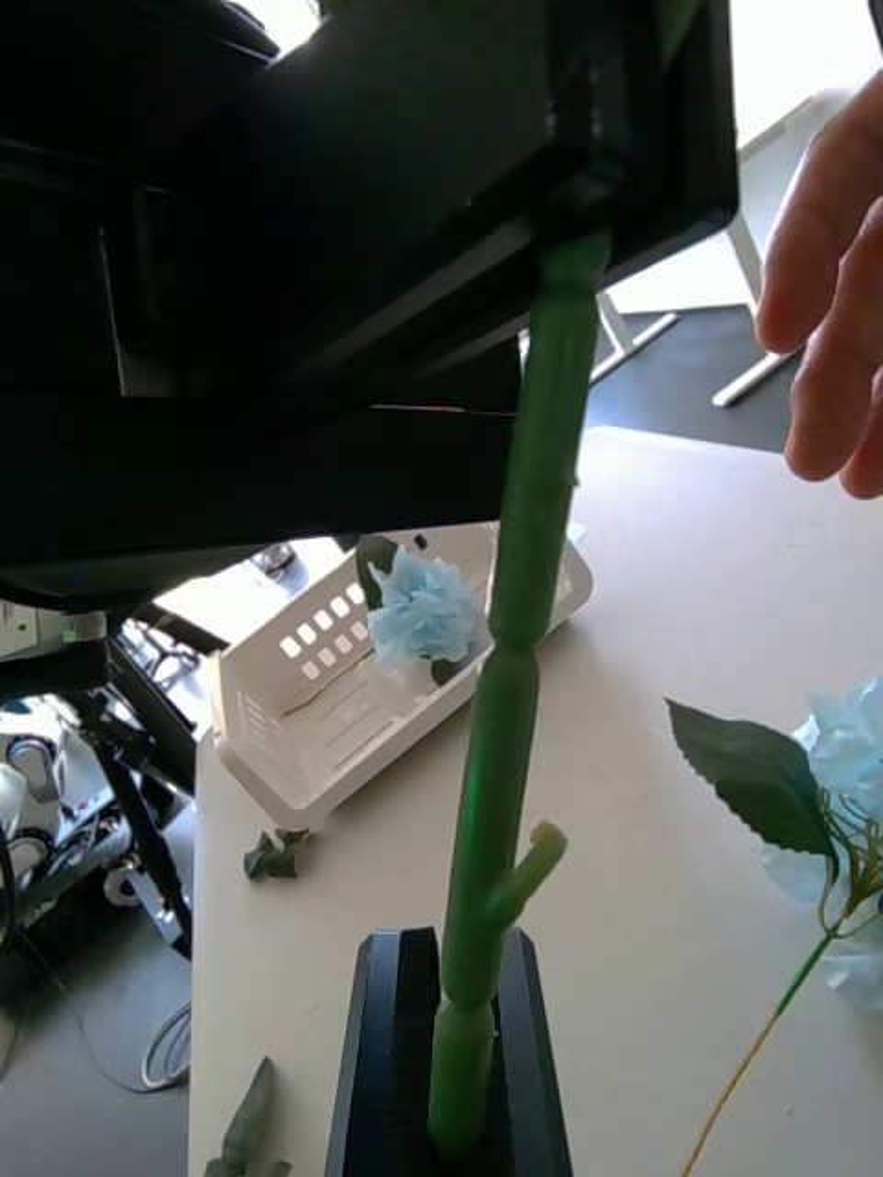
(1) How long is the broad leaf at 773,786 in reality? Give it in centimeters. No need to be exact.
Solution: My estimate is 9 cm.
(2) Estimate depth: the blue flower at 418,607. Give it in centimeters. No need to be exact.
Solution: Around 70 cm.
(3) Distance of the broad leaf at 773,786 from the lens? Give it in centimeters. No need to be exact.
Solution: That's 33 cm.
